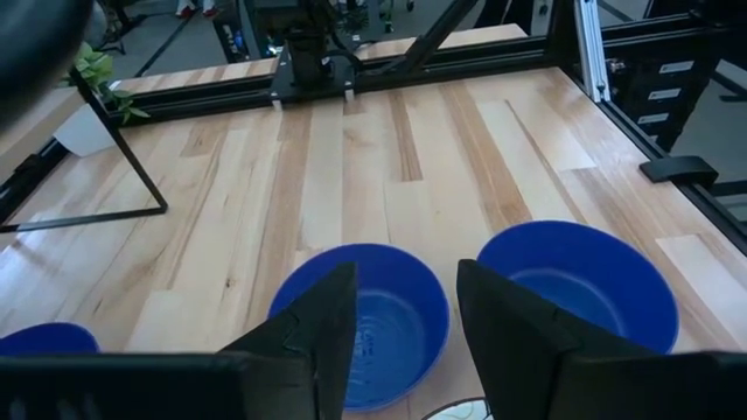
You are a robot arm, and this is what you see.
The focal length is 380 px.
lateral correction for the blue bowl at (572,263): right
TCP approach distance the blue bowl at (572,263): 164 mm
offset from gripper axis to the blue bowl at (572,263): 141 mm right, 79 mm down
